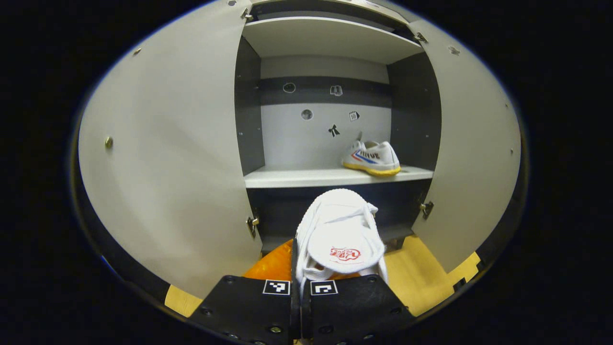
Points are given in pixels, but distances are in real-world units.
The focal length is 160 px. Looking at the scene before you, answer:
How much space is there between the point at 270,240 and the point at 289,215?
0.337 ft

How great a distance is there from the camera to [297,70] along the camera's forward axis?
1.052 feet

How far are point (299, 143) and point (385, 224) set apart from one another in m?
0.34

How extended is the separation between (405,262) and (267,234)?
0.41 metres

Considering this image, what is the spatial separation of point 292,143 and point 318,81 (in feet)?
0.69

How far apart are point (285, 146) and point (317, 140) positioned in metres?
0.09

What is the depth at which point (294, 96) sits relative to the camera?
1.165ft

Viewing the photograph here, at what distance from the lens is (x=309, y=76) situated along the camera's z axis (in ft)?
1.09

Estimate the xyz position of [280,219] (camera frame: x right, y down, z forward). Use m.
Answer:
(-0.066, 0.138, 0.388)

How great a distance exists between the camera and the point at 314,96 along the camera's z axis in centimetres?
35.9

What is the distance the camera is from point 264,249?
292 mm

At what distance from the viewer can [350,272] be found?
0.08m

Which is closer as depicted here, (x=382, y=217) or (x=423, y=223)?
(x=423, y=223)

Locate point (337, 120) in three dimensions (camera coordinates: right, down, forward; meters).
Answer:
(0.089, -0.166, 0.391)

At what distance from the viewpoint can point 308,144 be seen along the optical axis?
0.41m

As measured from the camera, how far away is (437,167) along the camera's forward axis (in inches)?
9.93

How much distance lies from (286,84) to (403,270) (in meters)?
0.67

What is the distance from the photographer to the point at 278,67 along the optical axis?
1.021 feet

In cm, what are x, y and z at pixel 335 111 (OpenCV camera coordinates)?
(8.1, -19.3, 38.0)

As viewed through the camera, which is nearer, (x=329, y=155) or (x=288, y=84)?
(x=288, y=84)
